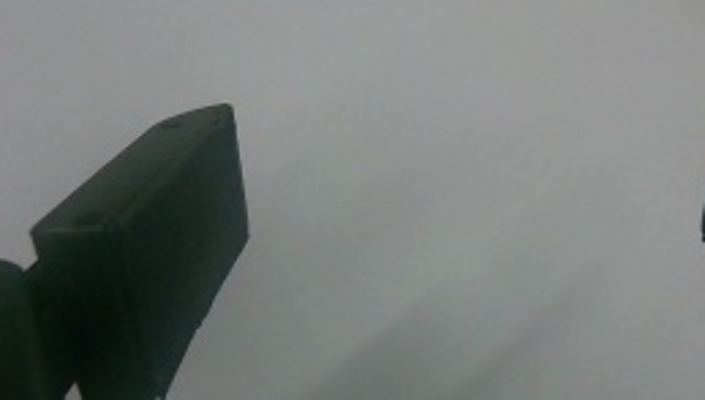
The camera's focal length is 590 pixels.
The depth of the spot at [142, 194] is 7.6 cm.
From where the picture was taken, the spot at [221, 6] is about 19.8 cm away.
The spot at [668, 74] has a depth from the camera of 19.6 cm.
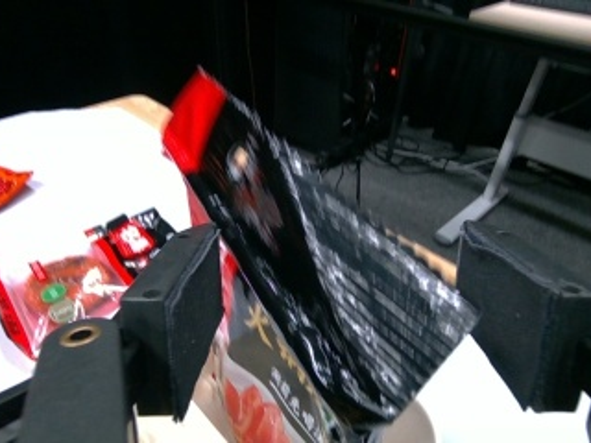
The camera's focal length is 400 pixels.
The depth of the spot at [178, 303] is 7.1 cm.
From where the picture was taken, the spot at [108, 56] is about 131.6 cm away.
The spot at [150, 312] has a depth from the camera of 6.8 cm.
